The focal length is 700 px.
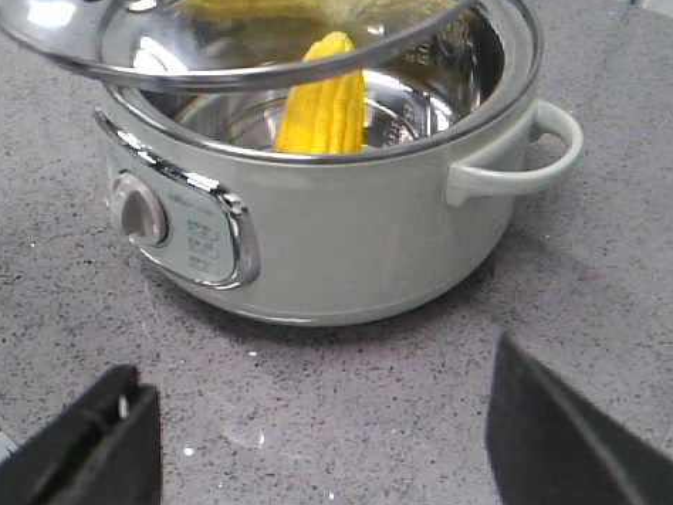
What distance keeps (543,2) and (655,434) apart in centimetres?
45.6

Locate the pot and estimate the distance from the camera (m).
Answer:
(340, 236), 0.323 m

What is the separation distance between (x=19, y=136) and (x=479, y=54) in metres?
0.34

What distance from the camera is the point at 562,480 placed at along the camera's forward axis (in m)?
0.09

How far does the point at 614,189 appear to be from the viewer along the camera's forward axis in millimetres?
492

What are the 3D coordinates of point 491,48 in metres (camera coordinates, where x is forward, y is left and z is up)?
(0.381, -0.084, 0.111)

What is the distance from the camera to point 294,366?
383mm

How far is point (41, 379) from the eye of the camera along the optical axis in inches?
14.70

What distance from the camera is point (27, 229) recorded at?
1.475 feet

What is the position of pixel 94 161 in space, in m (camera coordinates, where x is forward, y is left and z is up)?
(0.499, 0.176, 0.066)

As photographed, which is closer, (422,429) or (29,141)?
(422,429)

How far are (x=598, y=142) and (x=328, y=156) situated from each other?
30.7cm

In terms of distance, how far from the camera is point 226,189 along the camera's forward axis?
0.31m

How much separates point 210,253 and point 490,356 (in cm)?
16.6

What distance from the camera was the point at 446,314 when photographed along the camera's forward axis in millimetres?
412

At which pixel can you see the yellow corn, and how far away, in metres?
(323, 109), 0.388 metres

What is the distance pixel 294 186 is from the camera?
301mm

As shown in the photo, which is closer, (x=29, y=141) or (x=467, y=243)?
(x=467, y=243)

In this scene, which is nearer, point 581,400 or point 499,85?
point 581,400
